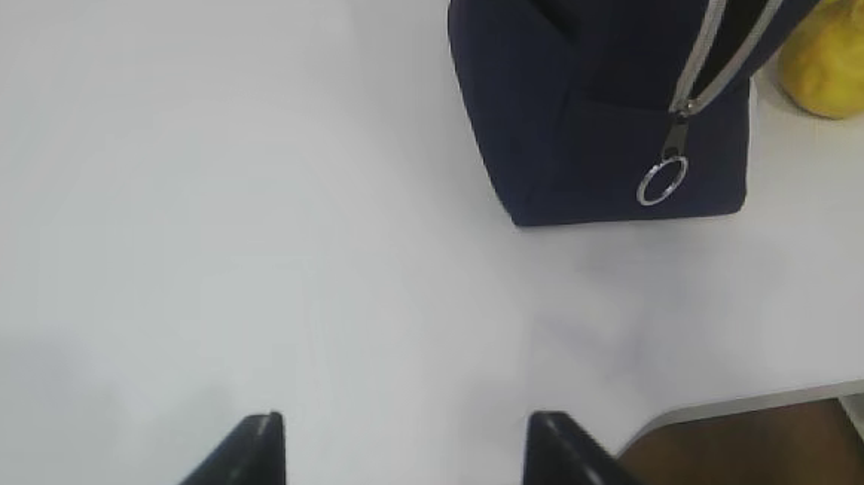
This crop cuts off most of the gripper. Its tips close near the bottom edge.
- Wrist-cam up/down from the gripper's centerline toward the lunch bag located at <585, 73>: Up.
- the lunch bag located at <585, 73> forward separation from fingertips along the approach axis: 24.9 cm.
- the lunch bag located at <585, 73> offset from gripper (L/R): 8.6 cm right.
